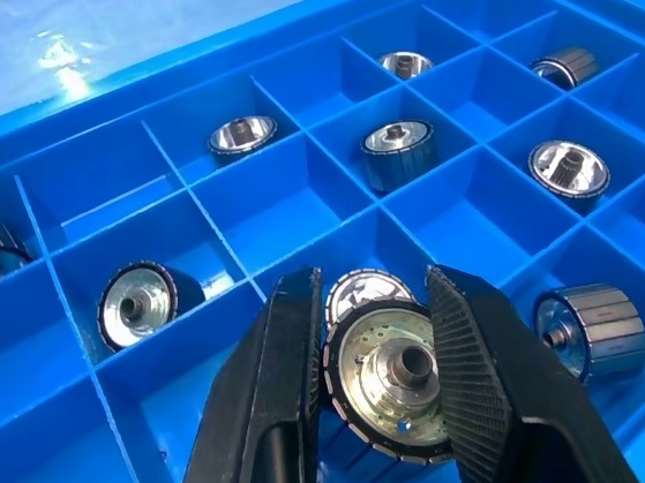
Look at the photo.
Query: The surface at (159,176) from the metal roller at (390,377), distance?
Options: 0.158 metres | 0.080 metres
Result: 0.158 metres
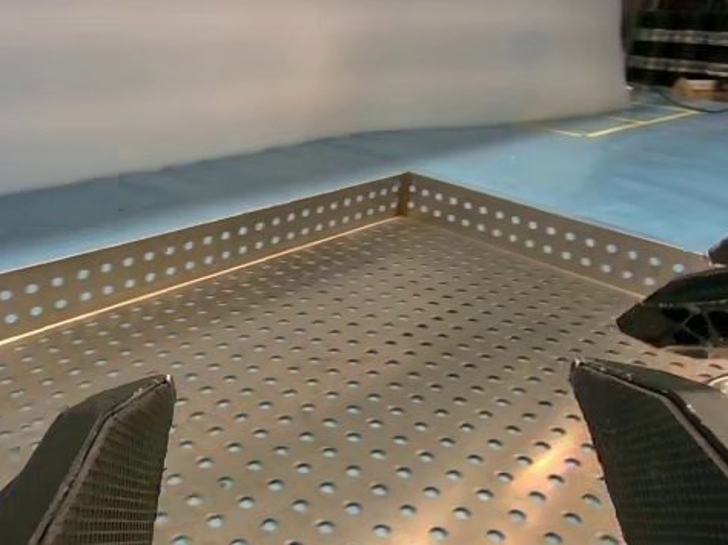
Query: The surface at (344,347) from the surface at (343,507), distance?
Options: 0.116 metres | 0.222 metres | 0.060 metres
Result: 0.116 metres
